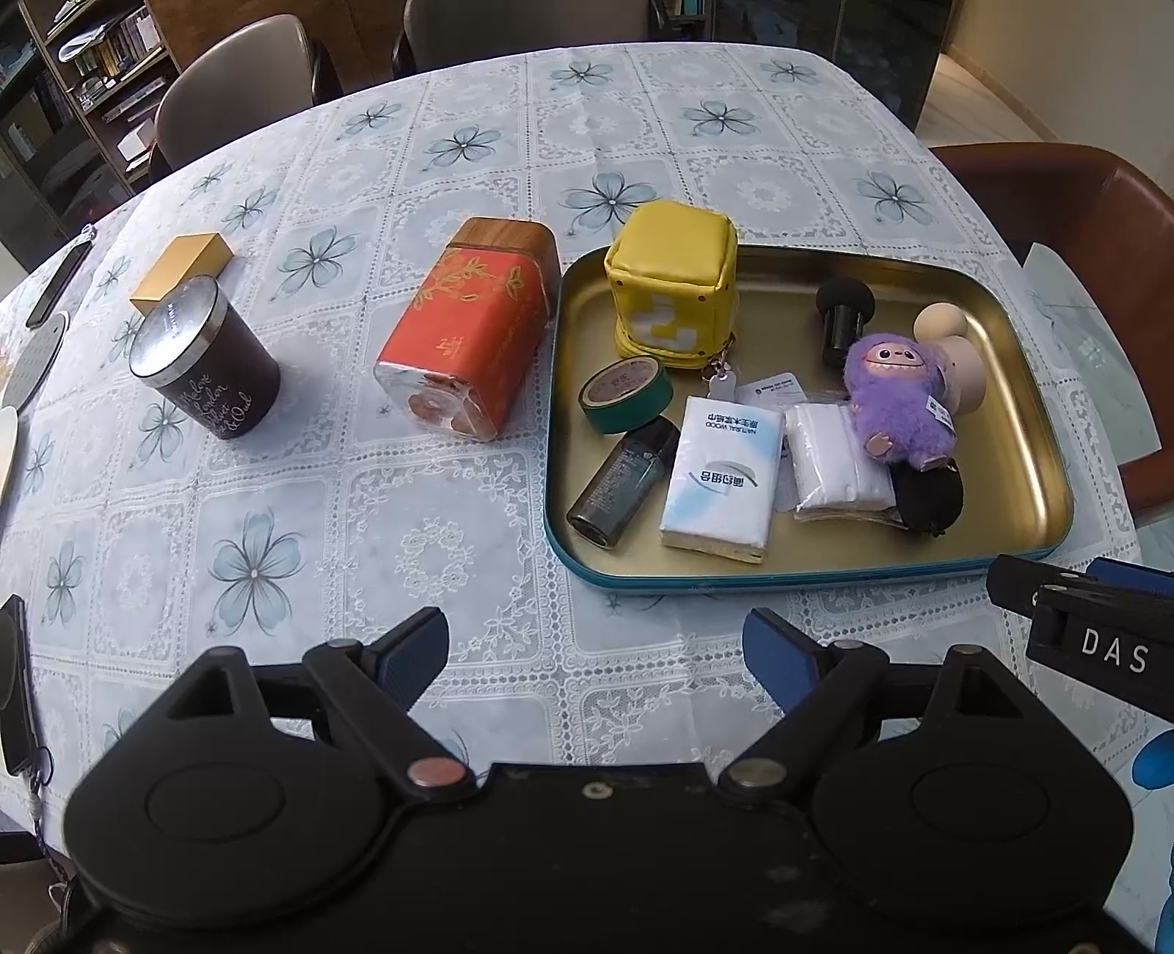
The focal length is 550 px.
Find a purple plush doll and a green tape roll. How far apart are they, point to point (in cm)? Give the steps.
Purple plush doll: at (894, 389), depth ~ 24.9 cm
Green tape roll: at (629, 392), depth ~ 27.7 cm
Offset across the image ~ 13.5 cm
Depth offset = 27.7 - 24.9 = 2.8 cm
Straight-line distance = sqrt(offset across the image**2 + depth offset**2) = sqrt(13.5**2 + 2.8**2) = 13.8 cm
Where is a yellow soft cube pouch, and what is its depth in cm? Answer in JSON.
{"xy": [670, 263], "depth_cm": 25.8}
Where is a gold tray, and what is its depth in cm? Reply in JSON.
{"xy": [1017, 508], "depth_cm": 26.5}
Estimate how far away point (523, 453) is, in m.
0.305
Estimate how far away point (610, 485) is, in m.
0.267
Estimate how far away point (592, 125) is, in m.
0.441
